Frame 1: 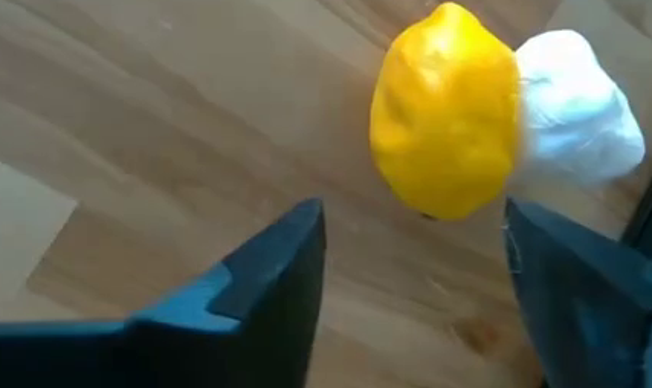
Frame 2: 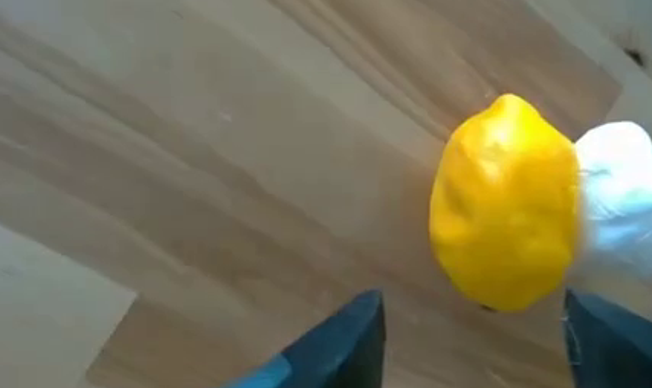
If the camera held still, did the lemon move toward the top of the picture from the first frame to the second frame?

no

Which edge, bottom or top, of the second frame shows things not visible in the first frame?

top

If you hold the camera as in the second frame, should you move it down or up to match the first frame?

down

